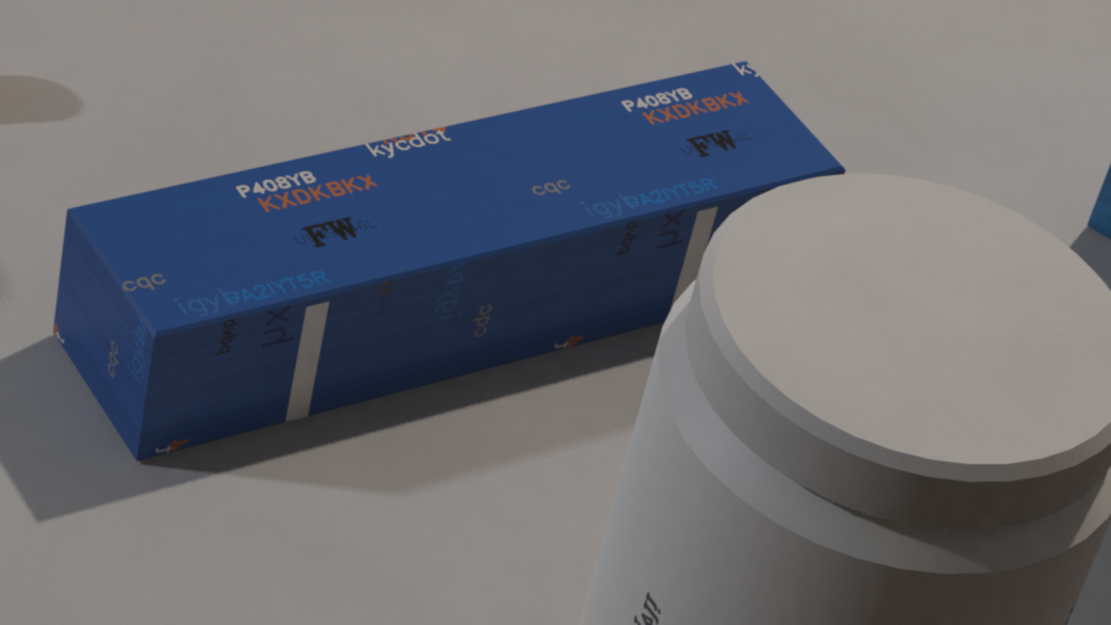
I'd like to know the width of the box located at (412, 254). Give it in cm. A rough figure will do. Spell it out. six centimetres
How far is the box located at (412, 254) from where the picture was taken? Give it in cm. A rough figure will do. Spell it out. seventy-one centimetres
Length of the box located at (412, 254) (longest side)? Give it in cm. A rough figure will do. Spell it out. nineteen centimetres
